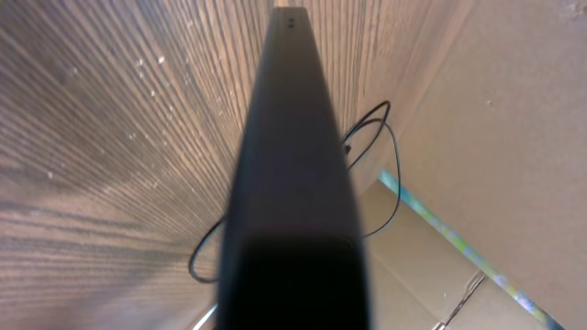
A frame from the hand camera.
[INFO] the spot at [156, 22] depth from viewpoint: 135 mm
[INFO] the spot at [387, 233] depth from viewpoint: 997 mm
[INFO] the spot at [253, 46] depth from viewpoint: 188 mm
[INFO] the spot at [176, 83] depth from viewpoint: 166 mm
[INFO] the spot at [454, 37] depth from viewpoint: 498 mm
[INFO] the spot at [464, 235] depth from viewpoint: 908 mm
